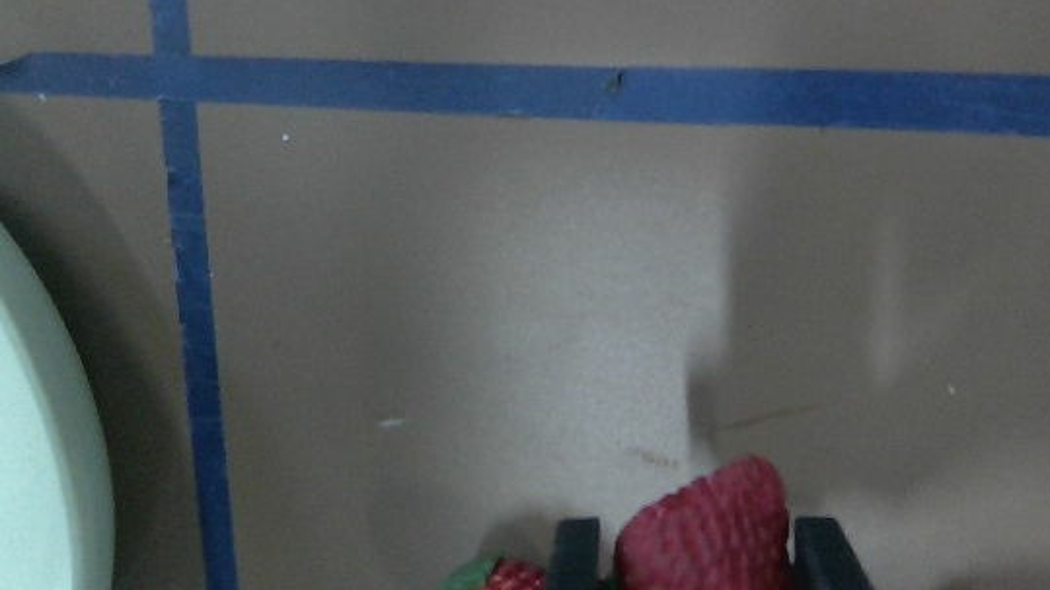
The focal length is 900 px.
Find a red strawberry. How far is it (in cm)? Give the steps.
Position in the image: (704, 573)
Edges: (614, 575), (789, 575)
Apparent size = 789 - 614 = 175 px
Physical size ≈ 2.8 cm
Depth = focal length × physical size / apparent size = 900 × 2.8 / 175 = 14.4 cm
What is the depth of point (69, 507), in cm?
19.2
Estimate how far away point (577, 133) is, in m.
0.169
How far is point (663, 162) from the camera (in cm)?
16.5
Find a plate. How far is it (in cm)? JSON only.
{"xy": [53, 462], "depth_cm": 19.0}
